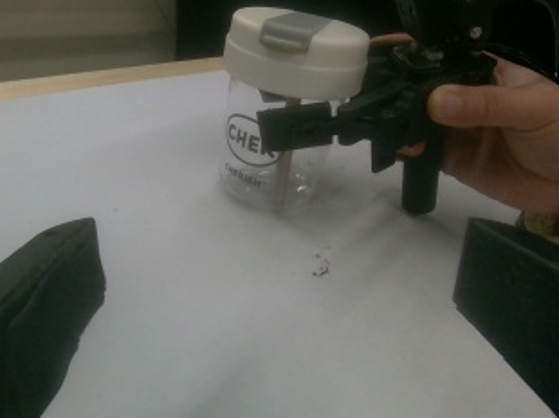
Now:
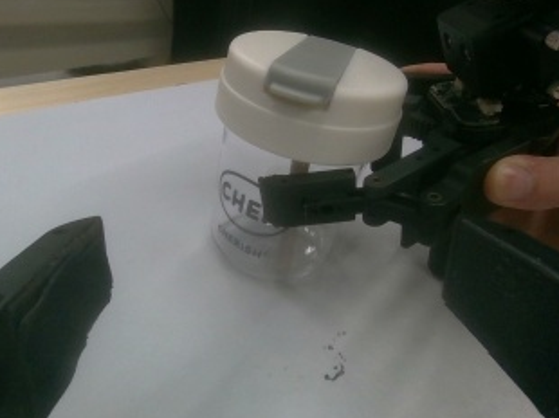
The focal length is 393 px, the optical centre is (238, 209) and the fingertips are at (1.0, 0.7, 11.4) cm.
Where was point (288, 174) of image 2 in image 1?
[280, 108]
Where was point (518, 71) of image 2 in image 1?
[451, 23]
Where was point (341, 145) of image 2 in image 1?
[318, 81]
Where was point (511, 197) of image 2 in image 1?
[446, 115]
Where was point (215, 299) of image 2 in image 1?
[223, 223]
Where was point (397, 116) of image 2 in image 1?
[363, 63]
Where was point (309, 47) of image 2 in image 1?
[294, 16]
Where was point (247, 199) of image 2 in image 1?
[249, 134]
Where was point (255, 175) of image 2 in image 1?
[254, 112]
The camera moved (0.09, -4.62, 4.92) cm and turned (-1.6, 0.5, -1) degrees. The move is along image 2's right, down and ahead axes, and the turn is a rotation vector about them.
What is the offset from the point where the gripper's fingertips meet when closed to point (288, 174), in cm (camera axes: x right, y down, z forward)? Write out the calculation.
Match in image 1: (280, 108)
Lens distortion: small
With the camera's turn undone = (280, 108) rotated by (1.6, -0.5, 1) degrees = (279, 97)
Disparity in y = 97 - 174 = -77 px
Pixels from centre = 97 - 209 = -112 px
Depth = (focal length × move down - pixels from centre × move ahead) / disparity = (393 × (-4.62) - (-112) × 4.92) / (-77) = (-1815.66 - (-551.04)) / (-77) = -1264.62 / (-77) = 16.4 cm
Right of the camera = (x - centre x) × depth / focal length = (288 - 238) × 16.4 / 393 = 2.1 cm
Down from the camera = (y - centre y) × depth / focal length = (174 - 209) × 16.4 / 393 = -1.5 cm
Offset = (right, down, depth) - fingertips = (2.1, -1.5, 16.4) - (1.0, 0.7, 11.4) = (1.1, -2.2, 5.0) cm
Between the fingers? no
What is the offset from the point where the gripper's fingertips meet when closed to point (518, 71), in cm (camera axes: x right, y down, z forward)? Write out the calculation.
Match in image 1: (451, 23)
Lens distortion: small
With the camera's turn undone = (451, 23) rotated by (1.6, -0.5, 1) degrees = (453, 14)
Disparity in x = 453 - 518 = -65 px
Pixels from centre = 453 - 238 = 215 px
Depth = (focal length × move right - pixels from centre × move ahead) / disparity = (393 × 0.09 - 215 × 4.92) / (-65) = (35.37 - 1057.8) / (-65) = -1022.43 / (-65) = 15.7 cm
Right of the camera = (x - centre x) × depth / focal length = (518 - 238) × 15.7 / 393 = 11.2 cm
Down from the camera = (y - centre y) × depth / focal length = (71 - 209) × 15.7 / 393 = -5.5 cm
Offset = (right, down, depth) - fingertips = (11.2, -5.5, 15.7) - (1.0, 0.7, 11.4) = (10.2, -6.2, 4.3) cm
Between the fingers? no
